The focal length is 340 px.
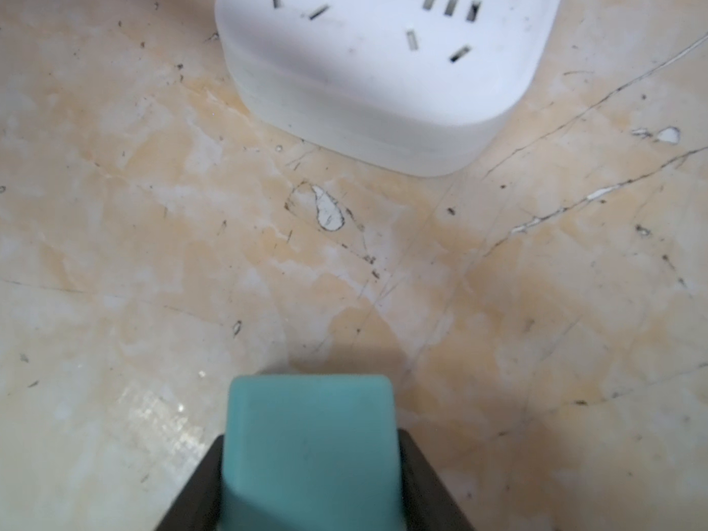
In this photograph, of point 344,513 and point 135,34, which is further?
point 135,34

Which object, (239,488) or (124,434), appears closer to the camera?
(239,488)

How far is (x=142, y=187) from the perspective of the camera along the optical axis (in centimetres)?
11.5

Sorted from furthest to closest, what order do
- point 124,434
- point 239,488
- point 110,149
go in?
point 110,149 > point 124,434 > point 239,488

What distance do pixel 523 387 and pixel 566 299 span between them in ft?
0.098

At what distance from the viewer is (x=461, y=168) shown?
0.403 ft

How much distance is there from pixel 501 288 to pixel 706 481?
0.227ft

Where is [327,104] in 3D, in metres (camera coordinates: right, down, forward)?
(-0.009, -0.044, 0.101)

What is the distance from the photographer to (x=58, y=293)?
10.4cm

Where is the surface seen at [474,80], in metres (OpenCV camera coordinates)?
(0.032, -0.048, 0.101)

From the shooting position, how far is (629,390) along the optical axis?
114 mm

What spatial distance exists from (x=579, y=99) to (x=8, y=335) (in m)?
0.215

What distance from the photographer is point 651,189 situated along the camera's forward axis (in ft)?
0.428

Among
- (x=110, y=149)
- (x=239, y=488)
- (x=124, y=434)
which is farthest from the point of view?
(x=110, y=149)

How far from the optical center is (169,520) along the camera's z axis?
0.207ft

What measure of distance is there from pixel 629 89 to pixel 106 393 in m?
0.205

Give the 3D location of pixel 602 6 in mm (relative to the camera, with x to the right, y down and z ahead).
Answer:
(94, -94, 148)

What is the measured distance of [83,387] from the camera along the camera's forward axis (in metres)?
0.098

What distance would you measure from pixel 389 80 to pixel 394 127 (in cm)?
1.2

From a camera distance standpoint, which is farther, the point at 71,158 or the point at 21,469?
the point at 71,158

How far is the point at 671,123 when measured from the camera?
137 mm

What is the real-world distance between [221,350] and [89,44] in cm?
13.4

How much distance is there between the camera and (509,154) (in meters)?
0.130
